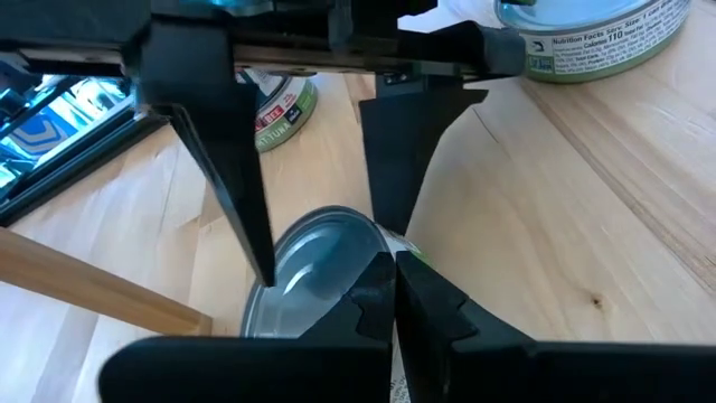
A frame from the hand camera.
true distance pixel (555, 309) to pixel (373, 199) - 3.5 in
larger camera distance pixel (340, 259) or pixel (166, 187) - pixel (166, 187)
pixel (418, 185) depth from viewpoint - 6.2 in
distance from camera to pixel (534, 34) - 6.8 in
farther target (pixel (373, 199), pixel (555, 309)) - pixel (373, 199)
